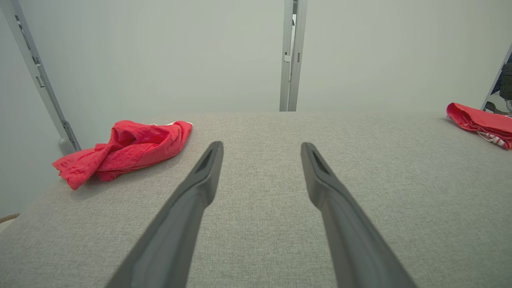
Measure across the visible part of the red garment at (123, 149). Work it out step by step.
True span ≈ 7.4 cm
Edges: (114, 125), (132, 171)
Apparent span = √((132 − 114)² + (171 − 125)²) = 49 px
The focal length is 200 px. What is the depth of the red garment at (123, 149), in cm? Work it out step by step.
Distance = focal length × true span / apparent span = 200 × 7.4 / 49 = 30.2 cm
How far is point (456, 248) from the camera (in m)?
0.214
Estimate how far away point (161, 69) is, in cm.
79.2
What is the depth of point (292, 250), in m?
0.216
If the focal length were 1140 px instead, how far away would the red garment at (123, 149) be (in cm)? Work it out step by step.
Distance = focal length × true span / apparent span = 1140 × 7.4 / 49 = 172.2 cm
